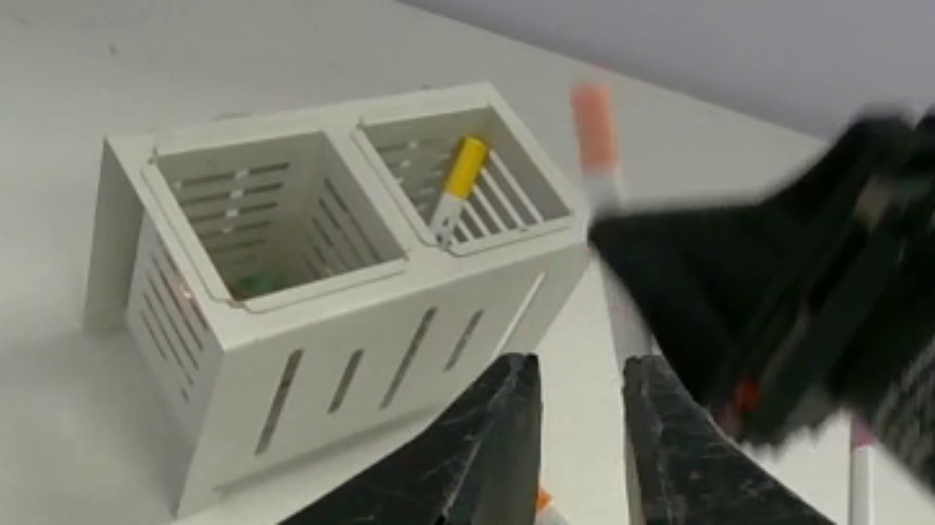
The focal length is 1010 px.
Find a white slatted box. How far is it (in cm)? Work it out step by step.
Pixel: (269, 266)
Endpoints: (130, 332), (547, 160)
Apparent size = √((547 - 130)² + (332 - 160)²) = 451 px
Physical size ≈ 20.2 cm
Distance = focal length · physical size / apparent size = 1010 · 20.2 / 451 = 45.2 cm
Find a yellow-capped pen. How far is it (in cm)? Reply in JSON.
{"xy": [470, 158], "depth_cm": 50.0}
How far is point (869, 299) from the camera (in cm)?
24.1
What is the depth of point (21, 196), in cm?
49.7
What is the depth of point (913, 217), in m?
0.234
